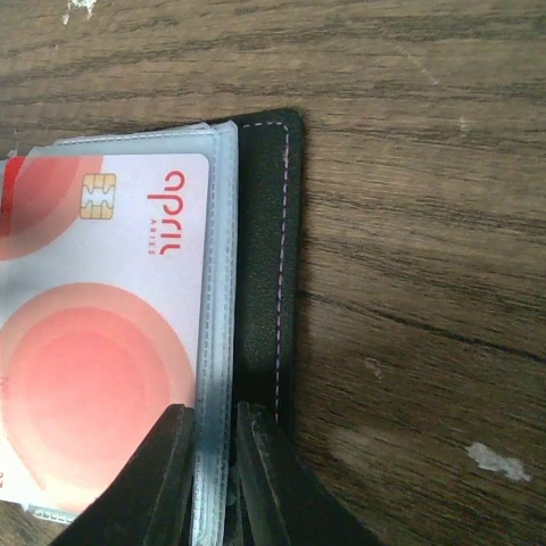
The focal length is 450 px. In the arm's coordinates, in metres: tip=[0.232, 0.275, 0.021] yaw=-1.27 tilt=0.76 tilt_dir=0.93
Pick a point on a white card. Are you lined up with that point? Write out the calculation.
White card: at (102, 319)
Spot straight below the gripper: (215, 433)
Offset right in the image ≈ -0.025 m
Offset up in the image ≈ 0.024 m
Image right, in the arm's axes = (cos(yaw), sin(yaw)) = (cos(-1.27), sin(-1.27)) = (0.296, -0.955)
Image up, in the arm's axes = (-sin(yaw), cos(yaw)) = (0.955, 0.296)
Move = offset right × image right + offset up × image up = -0.025 × (0.296, -0.955) + 0.024 × (0.955, 0.296) = (0.016, 0.031) m
Goal = tip + move = (0.232, 0.275) + (0.016, 0.031) = (0.248, 0.306) m
Distance to move = √(0.016² + 0.031²) = 0.035 m
Lined up (within 0.02 m)? 0.035 ≥ 0.02, so no
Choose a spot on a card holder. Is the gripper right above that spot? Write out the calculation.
Card holder: at (262, 228)
Spot straight below the gripper: (215, 433)
Offset right in the image ≈ 0.011 m
Offset up in the image ≈ 0.045 m
Image right, in the arm's axes = (cos(yaw), sin(yaw)) = (cos(-1.27), sin(-1.27)) = (0.296, -0.955)
Image up, in the arm's axes = (-sin(yaw), cos(yaw)) = (0.955, 0.296)
Move = offset right × image right + offset up × image up = 0.011 × (0.296, -0.955) + 0.045 × (0.955, 0.296) = (0.046, 0.003) m
Goal = tip + move = (0.232, 0.275) + (0.046, 0.003) = (0.278, 0.278) m
Distance to move = √(0.046² + 0.003²) = 0.046 m
Lined up (within 0.02 m)? 0.046 ≥ 0.02, so no
